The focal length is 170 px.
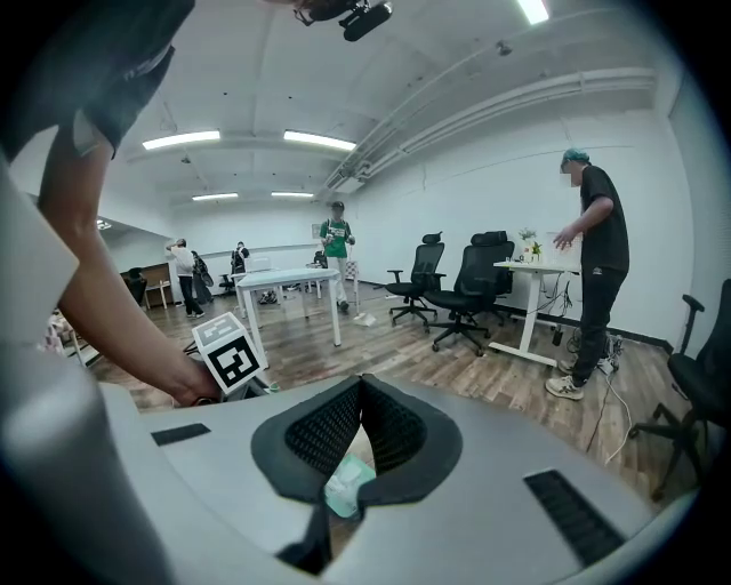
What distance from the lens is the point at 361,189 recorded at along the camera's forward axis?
14.620 ft

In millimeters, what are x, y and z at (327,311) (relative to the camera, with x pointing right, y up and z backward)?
(-611, -359, -2734)

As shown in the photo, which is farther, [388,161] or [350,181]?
[350,181]

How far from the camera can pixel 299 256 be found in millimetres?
5457

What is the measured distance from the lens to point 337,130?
269.2 centimetres

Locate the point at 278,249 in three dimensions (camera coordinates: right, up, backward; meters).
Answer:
(-2.763, 1.259, -5.075)

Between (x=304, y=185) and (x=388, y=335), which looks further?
(x=304, y=185)

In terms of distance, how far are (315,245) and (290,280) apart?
15.506 ft

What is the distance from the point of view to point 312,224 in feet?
18.043

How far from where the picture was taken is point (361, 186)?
4.438 metres

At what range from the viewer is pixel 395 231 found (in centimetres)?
363.6

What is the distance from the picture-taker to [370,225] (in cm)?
436.3

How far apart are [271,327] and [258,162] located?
3.813m

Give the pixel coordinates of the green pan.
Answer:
(348, 486)

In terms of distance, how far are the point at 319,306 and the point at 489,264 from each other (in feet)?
8.572

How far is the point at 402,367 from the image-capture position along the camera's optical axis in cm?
122.6

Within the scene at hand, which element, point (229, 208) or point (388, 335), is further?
point (229, 208)

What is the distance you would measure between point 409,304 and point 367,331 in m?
1.012
